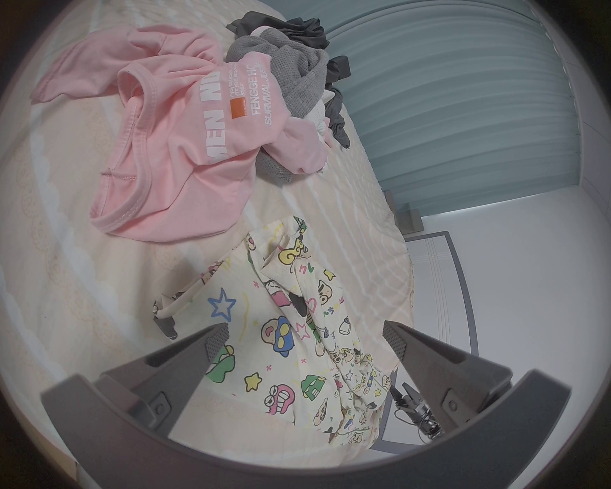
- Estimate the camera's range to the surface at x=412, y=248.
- Approximately 119.4 cm
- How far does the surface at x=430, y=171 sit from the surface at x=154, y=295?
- Approximately 169.4 cm
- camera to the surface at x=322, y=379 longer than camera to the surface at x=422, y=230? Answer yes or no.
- No
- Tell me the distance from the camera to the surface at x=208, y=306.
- Approximately 10.2 cm
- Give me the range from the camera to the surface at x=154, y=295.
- Approximately 9.2 cm
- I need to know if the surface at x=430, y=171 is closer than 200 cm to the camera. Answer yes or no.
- Yes
